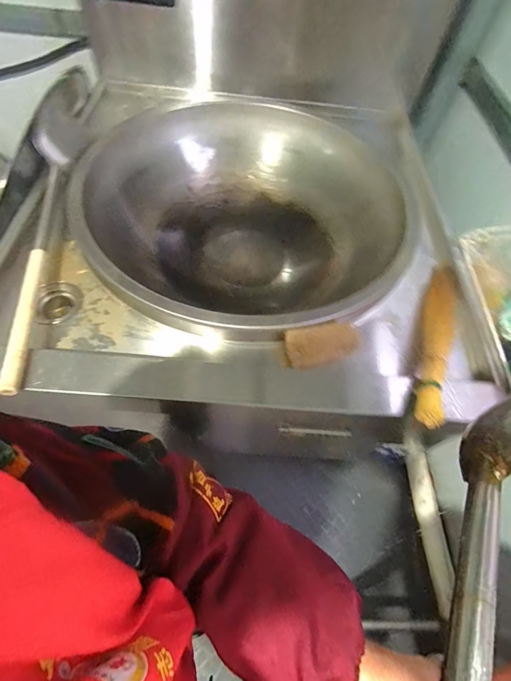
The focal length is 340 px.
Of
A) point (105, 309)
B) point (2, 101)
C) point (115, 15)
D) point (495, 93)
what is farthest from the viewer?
point (2, 101)

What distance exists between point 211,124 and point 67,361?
84.9 centimetres

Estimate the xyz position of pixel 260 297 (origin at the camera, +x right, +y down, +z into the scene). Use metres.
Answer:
(0.016, -0.131, 1.044)

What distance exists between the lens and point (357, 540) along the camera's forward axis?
3.950 ft

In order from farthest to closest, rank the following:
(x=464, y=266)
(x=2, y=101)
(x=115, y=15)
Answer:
(x=2, y=101)
(x=115, y=15)
(x=464, y=266)

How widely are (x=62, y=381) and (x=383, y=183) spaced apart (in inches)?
36.68

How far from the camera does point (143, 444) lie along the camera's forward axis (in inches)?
11.75

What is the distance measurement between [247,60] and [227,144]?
0.282 meters

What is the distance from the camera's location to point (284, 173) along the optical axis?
45.10 inches

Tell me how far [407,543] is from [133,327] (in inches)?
45.66

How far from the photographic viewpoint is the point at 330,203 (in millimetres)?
1064

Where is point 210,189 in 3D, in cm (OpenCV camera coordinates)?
(-15.2, -51.1, 115.9)

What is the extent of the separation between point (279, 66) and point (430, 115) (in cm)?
60.7

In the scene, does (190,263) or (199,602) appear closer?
(199,602)

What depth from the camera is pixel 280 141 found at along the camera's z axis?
1.117 metres

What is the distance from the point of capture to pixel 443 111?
1259mm

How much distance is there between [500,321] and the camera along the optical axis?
862mm

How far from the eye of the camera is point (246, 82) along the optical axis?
1.157 metres

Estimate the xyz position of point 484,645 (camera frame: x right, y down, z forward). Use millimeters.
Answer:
(193, 257, 288)

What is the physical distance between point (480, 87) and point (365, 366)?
1.140 m

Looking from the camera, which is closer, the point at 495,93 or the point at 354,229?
the point at 354,229

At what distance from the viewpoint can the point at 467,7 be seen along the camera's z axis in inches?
42.84

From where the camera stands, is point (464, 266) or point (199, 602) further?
point (464, 266)
